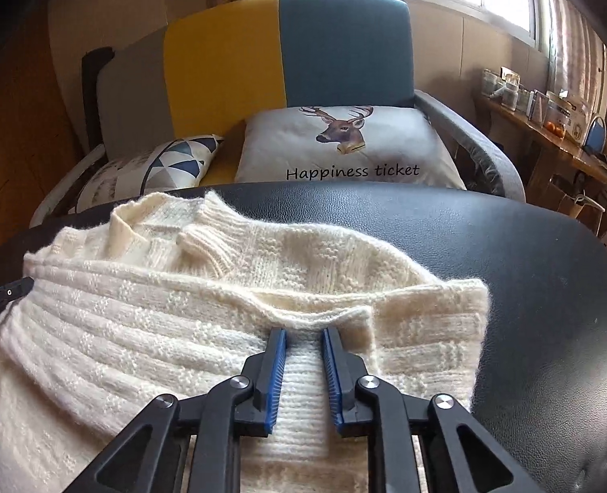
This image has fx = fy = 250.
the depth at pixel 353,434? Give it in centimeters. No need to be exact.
6 cm.

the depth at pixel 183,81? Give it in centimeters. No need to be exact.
58 cm.

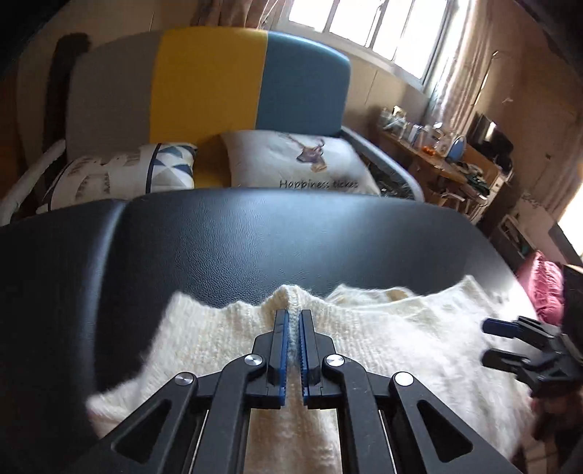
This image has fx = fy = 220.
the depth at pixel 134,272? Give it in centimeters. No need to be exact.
19 cm.

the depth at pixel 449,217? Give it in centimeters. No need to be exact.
49 cm.

